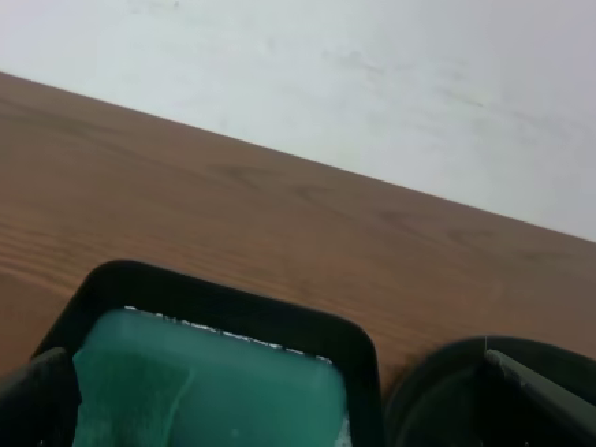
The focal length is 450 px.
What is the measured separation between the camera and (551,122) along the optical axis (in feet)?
1.967

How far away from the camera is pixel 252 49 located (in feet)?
1.814

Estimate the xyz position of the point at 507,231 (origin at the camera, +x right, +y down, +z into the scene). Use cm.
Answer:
(28.6, 1.1, 62.2)

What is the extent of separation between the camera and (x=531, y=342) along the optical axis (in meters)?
0.390

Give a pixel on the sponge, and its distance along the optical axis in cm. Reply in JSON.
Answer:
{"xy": [205, 394], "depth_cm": 26.6}

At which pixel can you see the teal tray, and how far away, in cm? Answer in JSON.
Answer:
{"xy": [233, 305], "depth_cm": 30.8}

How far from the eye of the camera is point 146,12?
53.1 cm

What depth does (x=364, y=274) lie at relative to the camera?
435 millimetres

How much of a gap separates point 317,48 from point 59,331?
443 millimetres

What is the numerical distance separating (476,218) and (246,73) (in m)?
0.370

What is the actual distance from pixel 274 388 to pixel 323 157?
39.9cm

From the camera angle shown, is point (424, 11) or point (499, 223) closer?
point (424, 11)

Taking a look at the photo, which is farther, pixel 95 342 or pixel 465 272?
pixel 465 272

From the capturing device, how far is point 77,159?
451 mm

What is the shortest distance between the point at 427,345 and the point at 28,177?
0.390 m

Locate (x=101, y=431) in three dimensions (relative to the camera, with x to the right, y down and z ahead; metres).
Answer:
(-0.103, 0.109, 0.228)

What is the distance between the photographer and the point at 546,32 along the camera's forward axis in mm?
543

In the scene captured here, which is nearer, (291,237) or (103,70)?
(291,237)

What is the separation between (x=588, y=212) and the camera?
670mm
